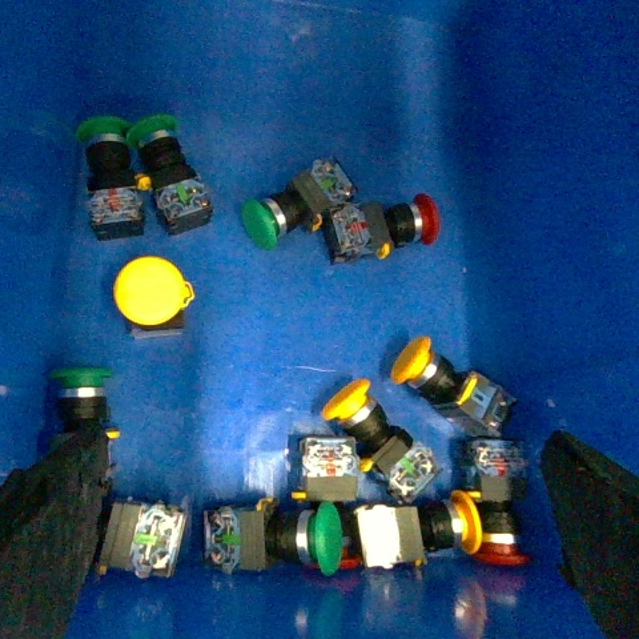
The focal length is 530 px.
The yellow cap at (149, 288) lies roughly 208 mm from the fingertips.
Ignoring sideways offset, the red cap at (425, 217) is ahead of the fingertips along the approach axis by 288 mm.
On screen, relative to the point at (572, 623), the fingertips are higher.
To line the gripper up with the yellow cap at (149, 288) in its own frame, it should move 75 mm to the left and 57 mm down.
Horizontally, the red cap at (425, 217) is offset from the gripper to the right.
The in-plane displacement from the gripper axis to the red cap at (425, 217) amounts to 102 mm to the right and 51 mm down.
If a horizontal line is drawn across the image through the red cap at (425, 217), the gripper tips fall below it.
